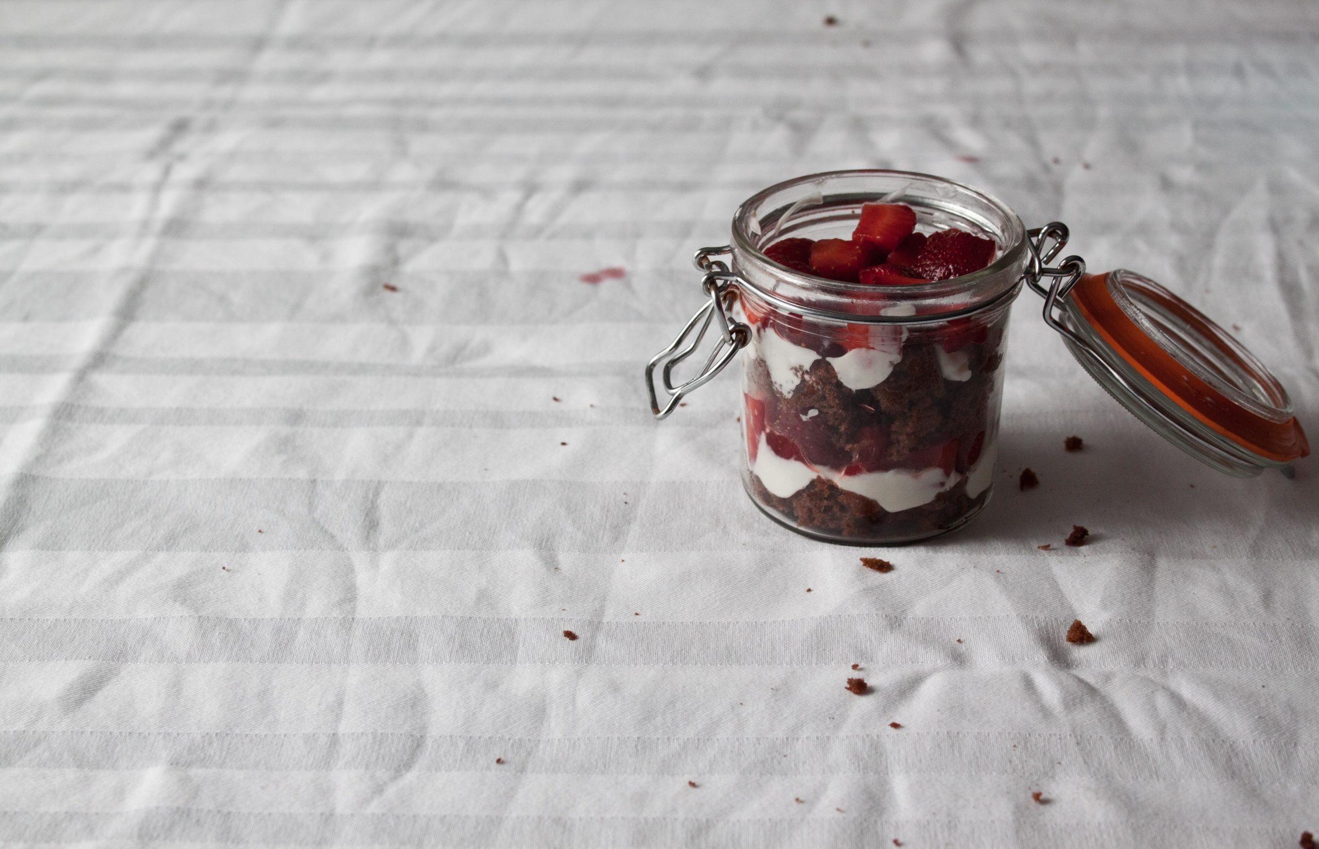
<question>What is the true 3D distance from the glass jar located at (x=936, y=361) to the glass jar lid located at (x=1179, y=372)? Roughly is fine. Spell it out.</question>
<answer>Seven centimetres.</answer>
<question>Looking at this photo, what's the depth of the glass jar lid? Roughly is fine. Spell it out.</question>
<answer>Fifty-one centimetres.</answer>
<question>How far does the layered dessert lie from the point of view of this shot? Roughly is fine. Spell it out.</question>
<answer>Forty-nine centimetres.</answer>
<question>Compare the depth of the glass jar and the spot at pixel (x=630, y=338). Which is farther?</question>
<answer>The spot at pixel (x=630, y=338).</answer>
